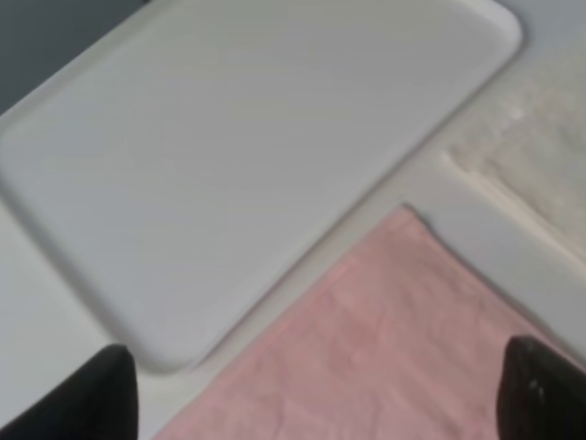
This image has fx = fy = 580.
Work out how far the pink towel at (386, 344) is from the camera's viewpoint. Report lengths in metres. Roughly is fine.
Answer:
0.36 metres.
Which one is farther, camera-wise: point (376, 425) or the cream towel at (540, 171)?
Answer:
The cream towel at (540, 171).
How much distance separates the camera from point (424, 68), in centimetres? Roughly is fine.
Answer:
45 centimetres.
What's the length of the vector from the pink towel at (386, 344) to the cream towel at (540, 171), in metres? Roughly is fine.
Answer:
0.16 metres.
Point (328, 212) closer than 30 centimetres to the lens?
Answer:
Nope.
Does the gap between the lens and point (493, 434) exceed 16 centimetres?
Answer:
Yep.
